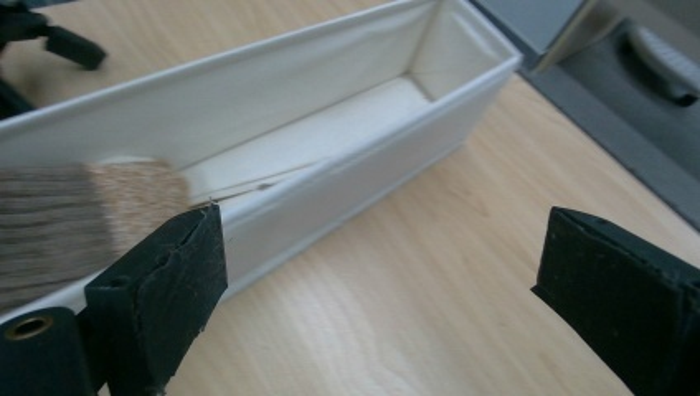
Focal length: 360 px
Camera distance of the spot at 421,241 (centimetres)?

Approximately 30.3 centimetres.

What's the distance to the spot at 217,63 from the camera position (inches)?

Its depth is about 8.9 inches.

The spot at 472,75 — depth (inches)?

Approximately 12.6 inches.

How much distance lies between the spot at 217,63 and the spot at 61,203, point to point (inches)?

Best guess: 4.7 inches.

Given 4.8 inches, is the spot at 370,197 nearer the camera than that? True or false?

False

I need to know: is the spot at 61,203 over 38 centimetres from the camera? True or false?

False

